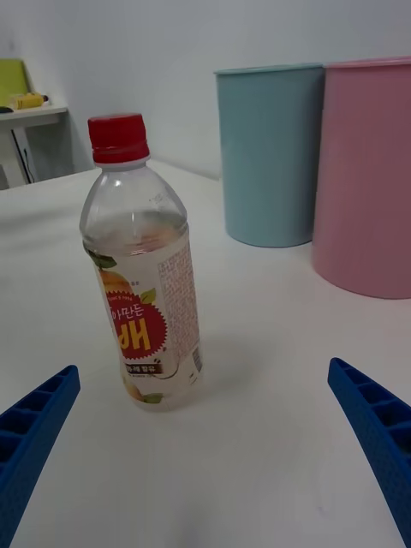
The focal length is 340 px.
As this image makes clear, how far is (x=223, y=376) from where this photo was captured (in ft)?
0.956

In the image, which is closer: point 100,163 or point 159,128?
point 100,163

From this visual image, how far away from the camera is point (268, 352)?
311 mm

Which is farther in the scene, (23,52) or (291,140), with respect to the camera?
(23,52)

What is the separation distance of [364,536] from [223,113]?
433 millimetres

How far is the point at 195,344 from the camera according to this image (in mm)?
262

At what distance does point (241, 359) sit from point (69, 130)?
5.411 feet

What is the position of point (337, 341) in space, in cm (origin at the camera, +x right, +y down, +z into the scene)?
(12.8, 6.1, 31.6)

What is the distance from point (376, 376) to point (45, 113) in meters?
1.703

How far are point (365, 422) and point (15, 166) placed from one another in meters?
1.824

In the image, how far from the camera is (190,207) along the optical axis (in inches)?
25.11

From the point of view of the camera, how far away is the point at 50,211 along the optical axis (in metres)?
0.679

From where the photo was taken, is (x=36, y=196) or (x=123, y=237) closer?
(x=123, y=237)

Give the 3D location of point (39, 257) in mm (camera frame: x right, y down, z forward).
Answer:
(-246, -29, 509)

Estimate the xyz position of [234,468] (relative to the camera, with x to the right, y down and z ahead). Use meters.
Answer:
(0.022, 0.129, 0.223)

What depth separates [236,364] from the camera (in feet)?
0.990

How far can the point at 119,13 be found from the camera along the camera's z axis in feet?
2.862

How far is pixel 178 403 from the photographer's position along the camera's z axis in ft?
0.877

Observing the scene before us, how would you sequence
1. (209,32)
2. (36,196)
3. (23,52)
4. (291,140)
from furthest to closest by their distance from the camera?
1. (23,52)
2. (36,196)
3. (209,32)
4. (291,140)

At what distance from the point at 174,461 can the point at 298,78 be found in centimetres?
38.8

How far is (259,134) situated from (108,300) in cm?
29.2

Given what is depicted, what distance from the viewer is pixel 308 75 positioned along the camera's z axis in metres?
0.361

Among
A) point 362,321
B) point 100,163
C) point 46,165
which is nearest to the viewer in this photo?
point 100,163
